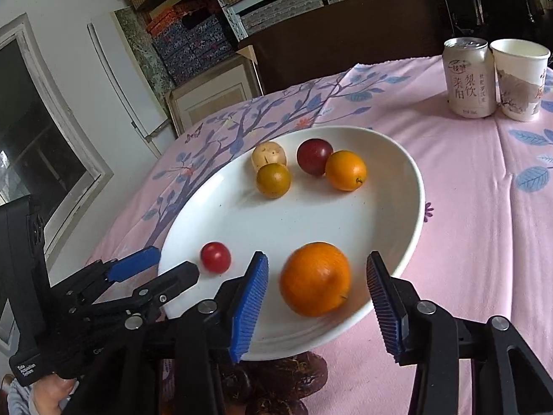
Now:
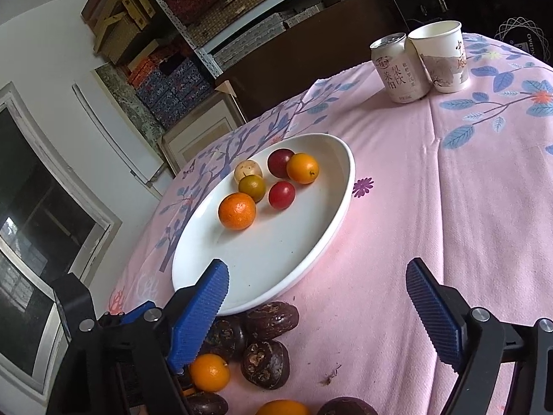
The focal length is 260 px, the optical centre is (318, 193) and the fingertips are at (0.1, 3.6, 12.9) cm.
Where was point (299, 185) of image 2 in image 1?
[337, 190]
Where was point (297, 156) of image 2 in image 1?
[342, 154]
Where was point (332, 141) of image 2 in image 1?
[387, 145]
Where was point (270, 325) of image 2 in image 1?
[296, 388]
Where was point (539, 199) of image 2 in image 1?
out of view
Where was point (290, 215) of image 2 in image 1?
[323, 225]
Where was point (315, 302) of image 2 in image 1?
[349, 355]
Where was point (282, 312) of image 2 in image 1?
[313, 374]
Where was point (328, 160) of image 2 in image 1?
[378, 167]
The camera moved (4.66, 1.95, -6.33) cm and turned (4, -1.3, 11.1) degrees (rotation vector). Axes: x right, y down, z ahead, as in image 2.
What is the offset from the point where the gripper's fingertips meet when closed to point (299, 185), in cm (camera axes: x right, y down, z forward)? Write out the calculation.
Match in image 1: (337, 190)
Lens distortion: small
Without the rotation = (337, 190) rotated by (-4, 1.3, -11.1) degrees = (344, 204)
Parallax in x = 344 − 299 = 45 px
Pixels from centre = 344 − 318 = 26 px
Depth = (focal length × move right − pixels from centre × move ahead) ÷ parallax = (260 × 4.66 − 26 × (-6.33)) ÷ 45 = (1211.6 − (-164.58)) ÷ 45 = 1376.18 ÷ 45 = 30.6 cm
Right of the camera = (x − centre x) × depth ÷ focal length = (299 − 318) × 30.6 ÷ 260 = -2.2 cm
Down from the camera = (y − centre y) × depth ÷ focal length = (185 − 193) × 30.6 ÷ 260 = -0.9 cm
From the fingertips = (right, down, depth) − fingertips = (-2.2, -0.9, 30.6) − (0.1, 3.6, 12.9) = (-2.3, -4.5, 17.7) cm
Would the fingertips close on that exact spot? no
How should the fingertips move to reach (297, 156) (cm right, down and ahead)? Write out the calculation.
Match in image 1: (342, 154)
Lens distortion: small
Without the rotation = (342, 154) rotated by (-4, 1.3, -11.1) degrees = (342, 168)
Parallax in x = 342 − 297 = 45 px
Pixels from centre = 342 − 318 = 24 px
Depth = (focal length × move right − pixels from centre × move ahead) ÷ parallax = (260 × 4.66 − 24 × (-6.33)) ÷ 45 = (1211.6 − (-151.92)) ÷ 45 = 1363.52 ÷ 45 = 30.3 cm
Right of the camera = (x − centre x) × depth ÷ focal length = (297 − 318) × 30.3 ÷ 260 = -2.4 cm
Down from the camera = (y − centre y) × depth ÷ focal length = (156 − 193) × 30.3 ÷ 260 = -4.3 cm
From the fingertips = (right, down, depth) − fingertips = (-2.4, -4.3, 30.3) − (0.1, 3.6, 12.9) = (-2.5, -7.9, 17.4) cm
Would the fingertips close on that exact spot? no
